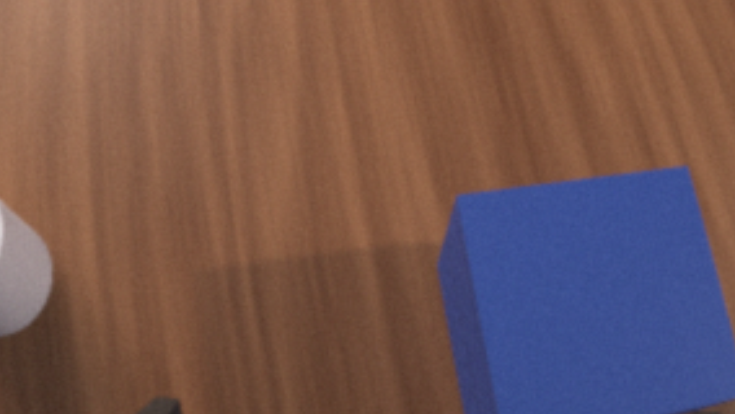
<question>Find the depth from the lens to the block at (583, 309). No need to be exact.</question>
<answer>around 15cm</answer>
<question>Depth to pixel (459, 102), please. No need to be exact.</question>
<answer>around 21cm</answer>
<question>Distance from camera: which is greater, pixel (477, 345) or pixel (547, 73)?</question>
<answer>pixel (547, 73)</answer>
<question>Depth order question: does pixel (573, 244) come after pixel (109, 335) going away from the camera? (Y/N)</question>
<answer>N</answer>
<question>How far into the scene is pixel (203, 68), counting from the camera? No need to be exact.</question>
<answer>around 22cm</answer>
